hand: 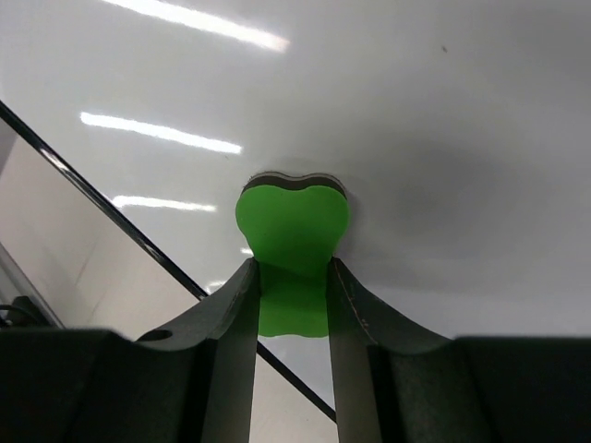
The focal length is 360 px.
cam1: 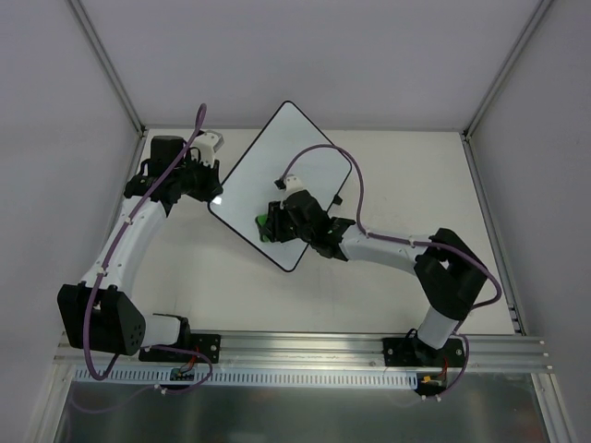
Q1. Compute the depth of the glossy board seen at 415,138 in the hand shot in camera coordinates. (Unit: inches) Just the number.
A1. 5.3

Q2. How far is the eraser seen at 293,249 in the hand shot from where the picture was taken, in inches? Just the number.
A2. 5.5

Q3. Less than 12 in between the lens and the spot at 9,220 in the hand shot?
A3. no

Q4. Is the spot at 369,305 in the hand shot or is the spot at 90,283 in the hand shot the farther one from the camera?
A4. spot at 90,283 in the hand shot

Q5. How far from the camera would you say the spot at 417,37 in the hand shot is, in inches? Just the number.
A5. 4.8

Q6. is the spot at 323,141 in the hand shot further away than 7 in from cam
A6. no

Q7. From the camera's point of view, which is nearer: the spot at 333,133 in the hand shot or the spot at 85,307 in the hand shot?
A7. spot at 333,133 in the hand shot

